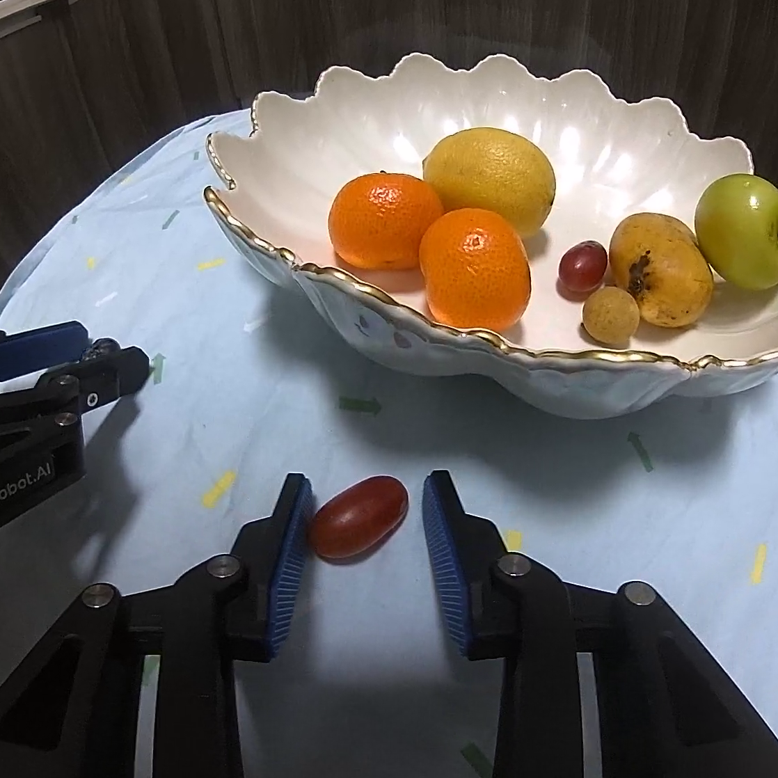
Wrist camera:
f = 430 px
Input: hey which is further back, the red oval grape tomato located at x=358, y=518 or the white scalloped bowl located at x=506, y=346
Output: The red oval grape tomato is farther.
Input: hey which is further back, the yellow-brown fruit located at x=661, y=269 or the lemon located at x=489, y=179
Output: The lemon is farther.
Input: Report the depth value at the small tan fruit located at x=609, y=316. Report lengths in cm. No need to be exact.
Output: Approximately 14 centimeters.
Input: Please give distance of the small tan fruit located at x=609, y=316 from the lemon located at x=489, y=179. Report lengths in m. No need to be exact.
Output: Around 0.07 meters, point to point.
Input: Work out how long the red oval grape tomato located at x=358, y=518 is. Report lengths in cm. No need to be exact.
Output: Around 3 centimeters, longest side.
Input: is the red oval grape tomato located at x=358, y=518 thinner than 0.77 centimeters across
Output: No
